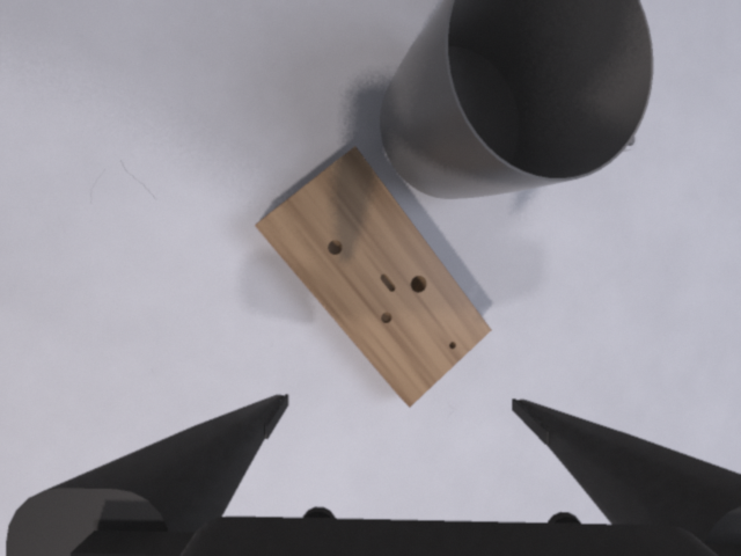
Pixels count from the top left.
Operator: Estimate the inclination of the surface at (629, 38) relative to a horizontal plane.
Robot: approx. 90°
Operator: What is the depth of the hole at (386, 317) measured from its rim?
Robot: approx. 5 mm
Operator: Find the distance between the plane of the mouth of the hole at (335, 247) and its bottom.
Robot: approx. 7 mm
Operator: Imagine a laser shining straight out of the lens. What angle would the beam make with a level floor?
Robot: approx. 74°
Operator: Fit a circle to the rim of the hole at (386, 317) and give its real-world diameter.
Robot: approx. 6 mm
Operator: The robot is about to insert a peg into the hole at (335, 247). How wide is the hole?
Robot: approx. 8 mm
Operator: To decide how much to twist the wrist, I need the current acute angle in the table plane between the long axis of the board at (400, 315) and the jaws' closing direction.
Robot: approx. 50°
